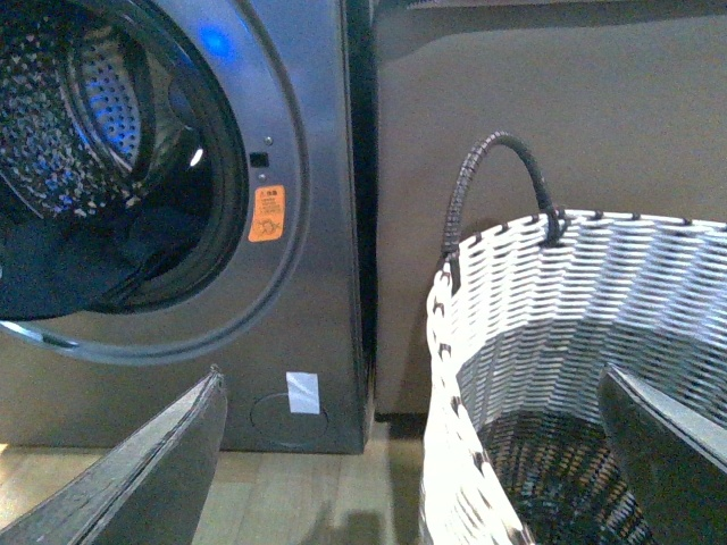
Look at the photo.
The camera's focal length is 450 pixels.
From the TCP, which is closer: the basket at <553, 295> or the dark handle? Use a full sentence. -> For the basket at <553, 295> versus the dark handle, the item nearer the tool tip is the dark handle.
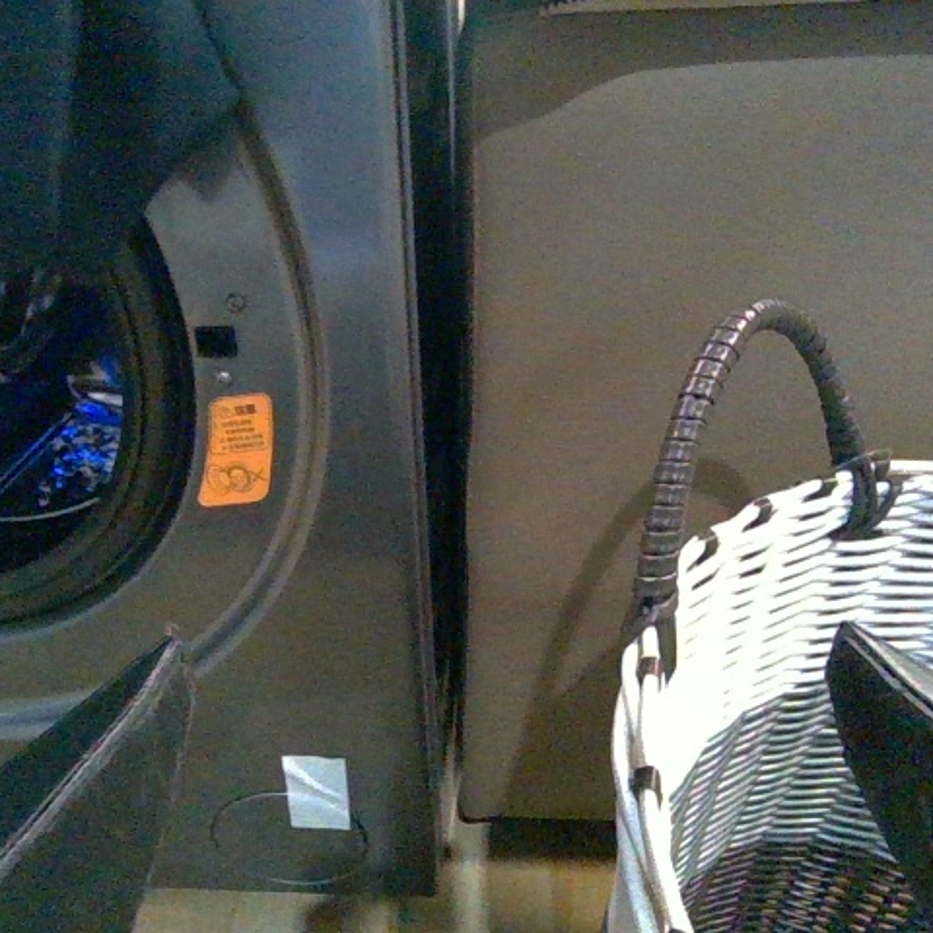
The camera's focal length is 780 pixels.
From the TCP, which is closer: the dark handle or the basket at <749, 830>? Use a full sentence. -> For the dark handle versus the basket, the item nearer the tool tip is the dark handle.
